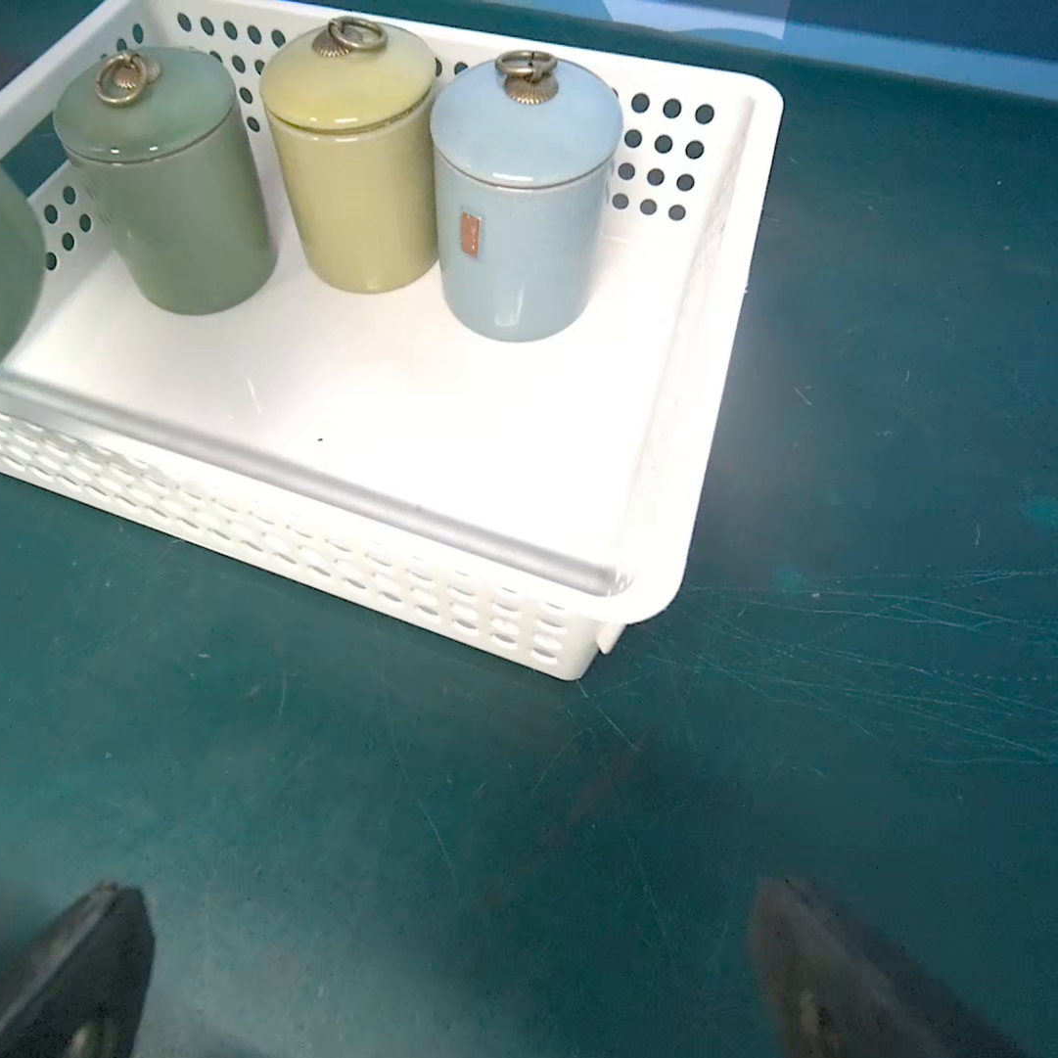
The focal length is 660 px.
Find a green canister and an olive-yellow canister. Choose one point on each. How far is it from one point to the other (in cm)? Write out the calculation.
Green canister: at (165, 182), depth ~ 28.8 cm
Olive-yellow canister: at (355, 163), depth ~ 29.2 cm
Difference across the image ~ 8.3 cm
Depth difference = 29.2 - 28.8 = 0.4 cm
Distance = sqrt(difference across the image**2 + depth difference**2) = sqrt(8.3**2 + 0.4**2) = 8.3 cm
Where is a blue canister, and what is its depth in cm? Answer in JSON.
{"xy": [523, 203], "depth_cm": 26.8}
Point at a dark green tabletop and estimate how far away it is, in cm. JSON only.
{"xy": [1026, 764], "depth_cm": 24.0}
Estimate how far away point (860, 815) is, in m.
0.23
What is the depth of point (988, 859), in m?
0.23
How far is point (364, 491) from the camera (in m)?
0.30
